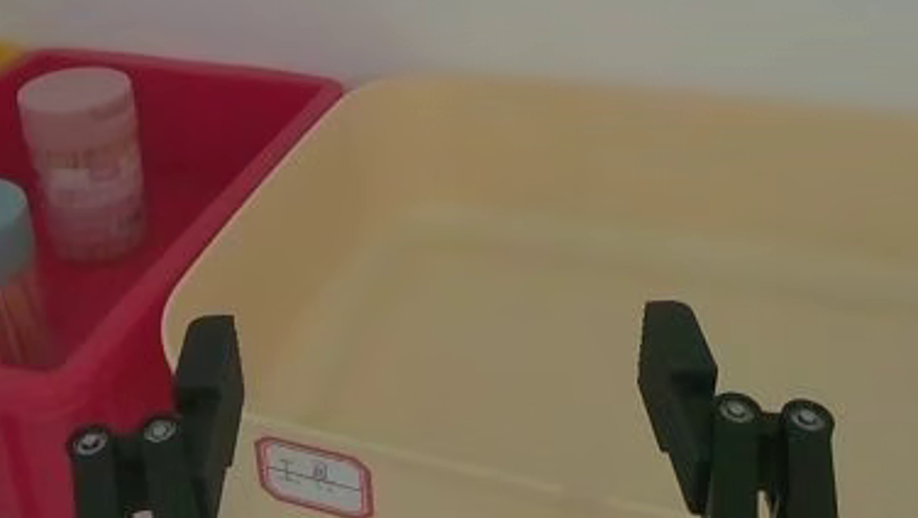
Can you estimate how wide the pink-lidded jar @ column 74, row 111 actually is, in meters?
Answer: 0.044 m
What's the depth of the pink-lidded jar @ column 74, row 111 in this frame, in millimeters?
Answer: 414 mm
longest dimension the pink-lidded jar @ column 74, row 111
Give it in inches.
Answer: 3.5 in
